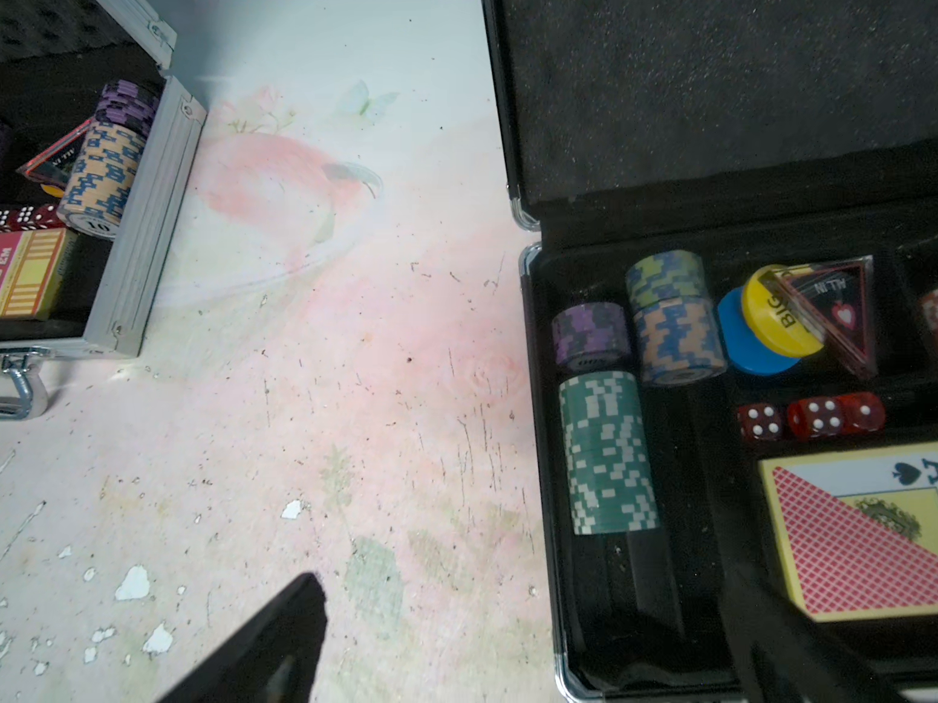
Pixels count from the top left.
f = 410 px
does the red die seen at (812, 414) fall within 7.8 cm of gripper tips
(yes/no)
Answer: No
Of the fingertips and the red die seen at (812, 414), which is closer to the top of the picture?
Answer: The red die seen at (812, 414) is closer to the top edge than the fingertips.
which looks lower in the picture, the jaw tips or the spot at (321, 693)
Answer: The spot at (321, 693) is lower in the picture.
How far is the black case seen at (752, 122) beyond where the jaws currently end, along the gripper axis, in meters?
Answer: The black case seen at (752, 122) is 0.175 m ahead.
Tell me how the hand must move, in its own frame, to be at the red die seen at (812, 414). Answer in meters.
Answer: The TCP reaches the red die seen at (812, 414) after a tool-frame translation of 0.149 m to the right, 0.029 m down and 0.104 m forward.
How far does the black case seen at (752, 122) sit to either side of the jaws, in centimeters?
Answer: Estimate: 12.4 cm to the right.
